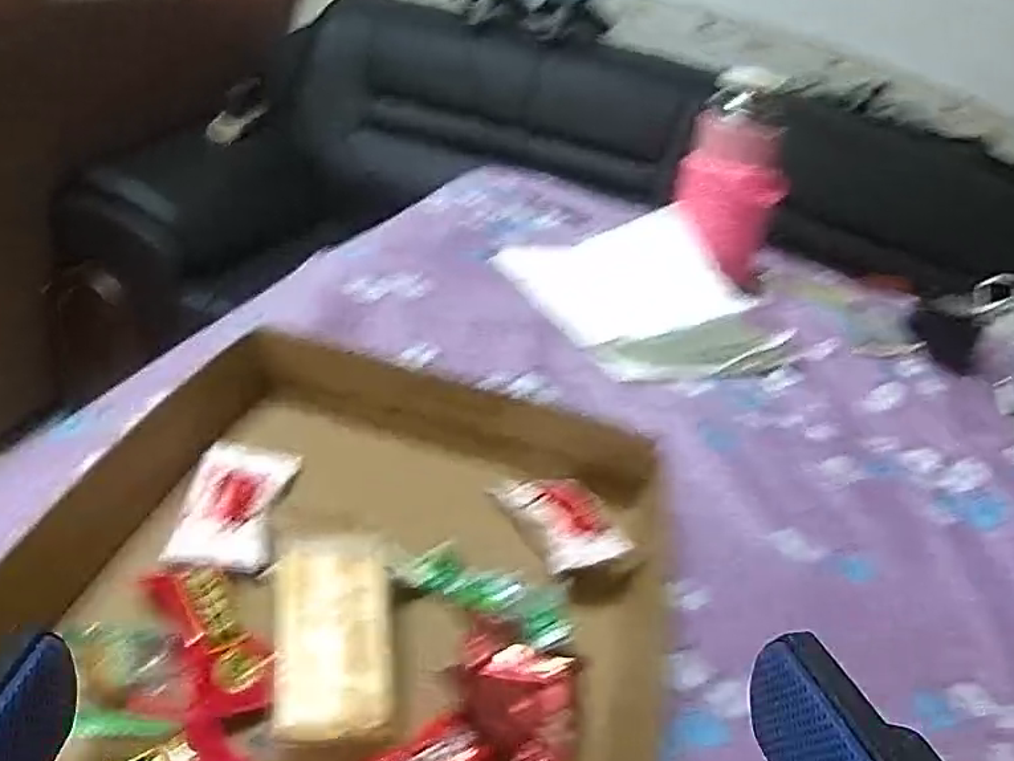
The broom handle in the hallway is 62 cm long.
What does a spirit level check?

Whether a surface is level

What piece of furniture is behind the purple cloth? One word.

Sofa

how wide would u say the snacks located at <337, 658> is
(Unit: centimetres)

~3.9 centimeters

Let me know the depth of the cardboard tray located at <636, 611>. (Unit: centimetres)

~30.3 centimeters

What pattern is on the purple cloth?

White and blue flower-like shapes

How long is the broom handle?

The broom handle is 62 cm long.

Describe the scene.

A shallow cardboard box holding colourful wrapped items and a pale yellowish block sits on a patterned cloth. Further back are some white paper and a pink bottle-like object, with dark seating behind them. The picture is blurry, and two blue gripper fingertips show at the bottom.

